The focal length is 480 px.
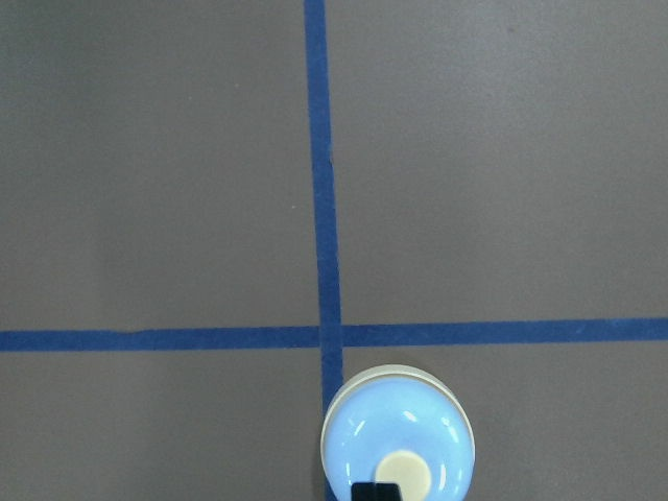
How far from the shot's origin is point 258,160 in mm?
226

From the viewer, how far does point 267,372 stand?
0.221 metres

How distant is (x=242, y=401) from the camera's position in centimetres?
22.1

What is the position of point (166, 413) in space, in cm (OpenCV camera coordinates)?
(-7.8, 7.7, 22.4)

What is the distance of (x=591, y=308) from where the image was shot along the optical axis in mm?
211

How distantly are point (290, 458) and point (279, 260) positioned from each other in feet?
0.296

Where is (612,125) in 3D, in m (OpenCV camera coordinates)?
(0.124, -0.055, 0.214)

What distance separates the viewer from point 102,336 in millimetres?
227

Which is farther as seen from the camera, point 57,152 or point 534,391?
point 57,152

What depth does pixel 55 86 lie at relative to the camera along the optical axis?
0.773 ft

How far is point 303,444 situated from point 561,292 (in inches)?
5.25

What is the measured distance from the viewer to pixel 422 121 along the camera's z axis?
22.1cm

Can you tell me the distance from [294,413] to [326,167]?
114 mm

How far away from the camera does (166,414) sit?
0.224 m

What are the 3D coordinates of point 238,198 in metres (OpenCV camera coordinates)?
(-0.045, -0.023, 0.226)

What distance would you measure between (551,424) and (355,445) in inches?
3.60

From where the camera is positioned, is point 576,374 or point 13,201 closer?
point 576,374

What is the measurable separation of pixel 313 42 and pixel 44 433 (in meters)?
0.225

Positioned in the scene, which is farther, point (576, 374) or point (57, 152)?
point (57, 152)

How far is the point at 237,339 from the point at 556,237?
0.496 feet

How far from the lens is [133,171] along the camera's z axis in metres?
0.230
